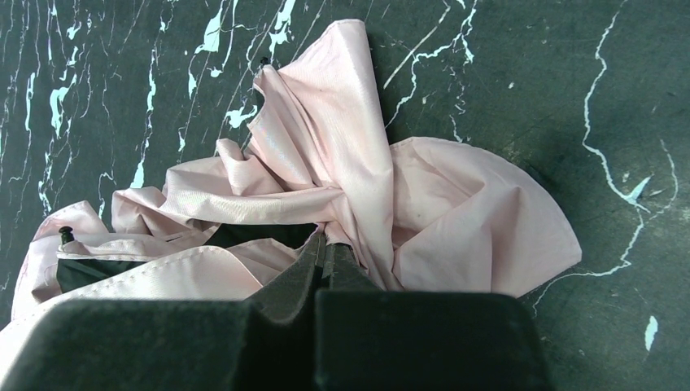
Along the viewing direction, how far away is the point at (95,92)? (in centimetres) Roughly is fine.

25 centimetres, roughly.

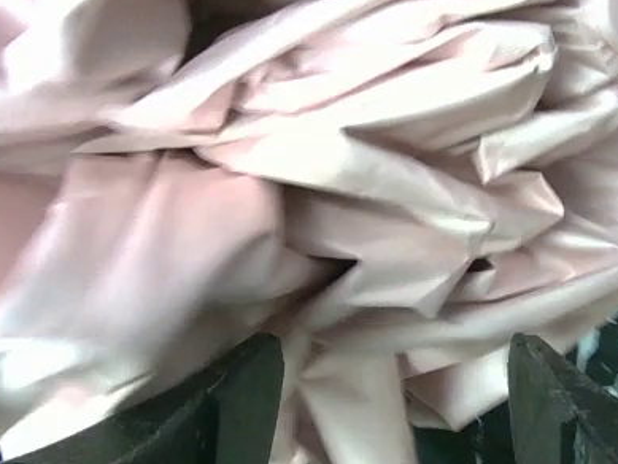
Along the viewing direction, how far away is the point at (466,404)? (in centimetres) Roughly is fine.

18 centimetres, roughly.

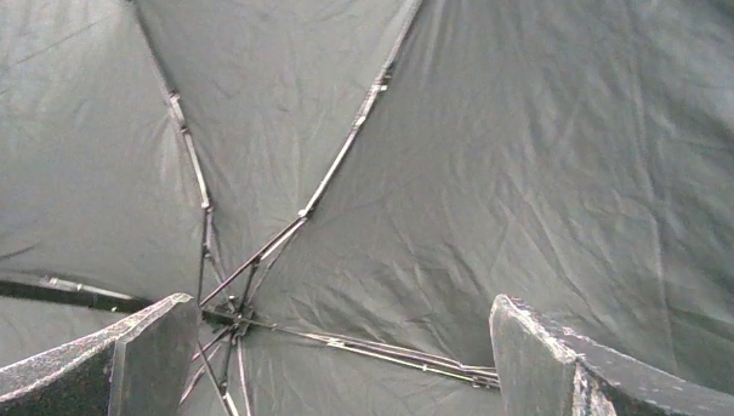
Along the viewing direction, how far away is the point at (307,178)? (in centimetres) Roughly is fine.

44 centimetres, roughly.

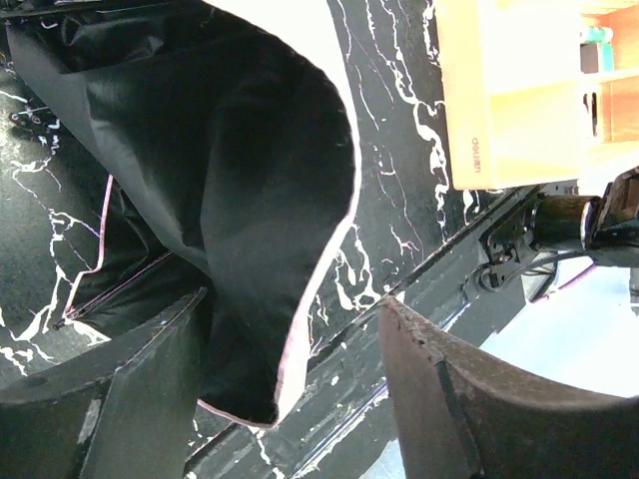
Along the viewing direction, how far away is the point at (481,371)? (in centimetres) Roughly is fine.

8 centimetres, roughly.

